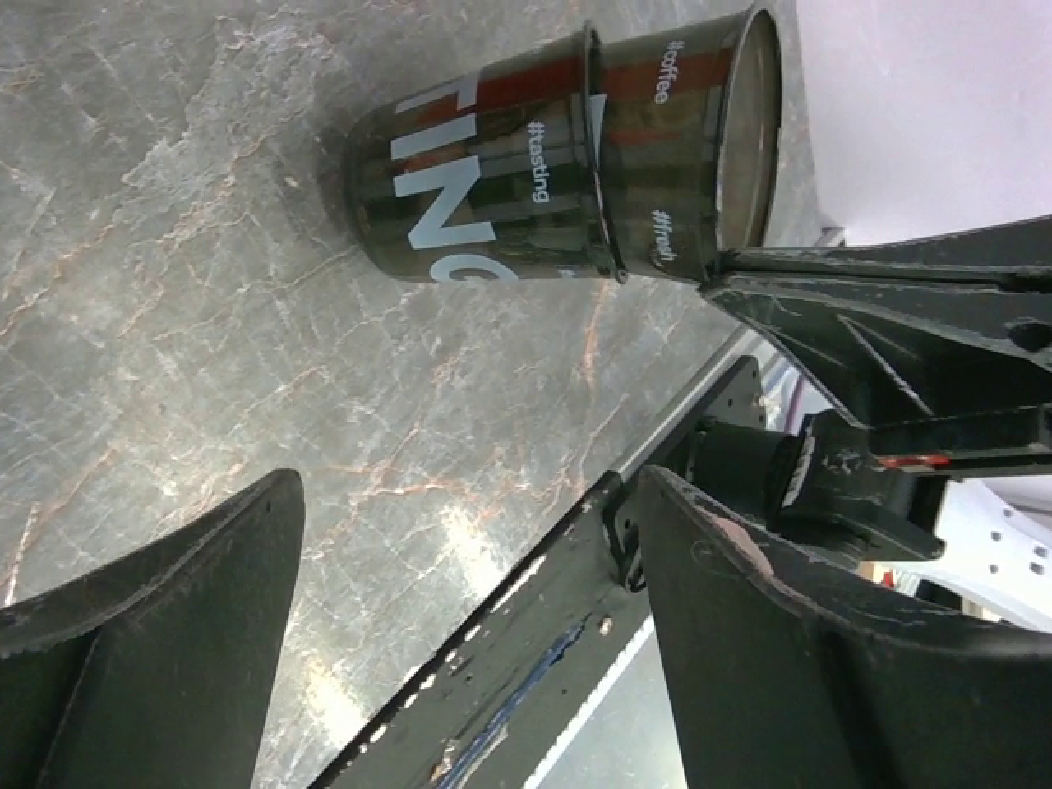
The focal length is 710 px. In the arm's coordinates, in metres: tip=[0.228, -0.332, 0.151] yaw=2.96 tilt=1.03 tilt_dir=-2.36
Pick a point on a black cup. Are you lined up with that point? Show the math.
Black cup: pixel (472, 179)
Going straight down, the gripper lands at: (194, 419)
Gap right in the image ≈ 0.066 m
Gap up in the image ≈ 0.080 m
Image right, in the arm's axes = (cos(yaw), sin(yaw)) = (cos(2.96), sin(2.96)) = (-0.984, 0.181)
Image up, in the arm's axes = (-sin(yaw), cos(yaw)) = (-0.181, -0.984)
Move = gap right · image right + gap up · image up = 0.066 · (-0.984, 0.181) + 0.080 · (-0.181, -0.984) = (-0.079, -0.067) m
Target = tip + move = (0.228, -0.332) + (-0.079, -0.067) = (0.149, -0.399) m
Length of the move = √((-0.079)² + (-0.067)²) = 0.104 m
Lined up (within 0.02 m)? 0.104 ≥ 0.02, so no
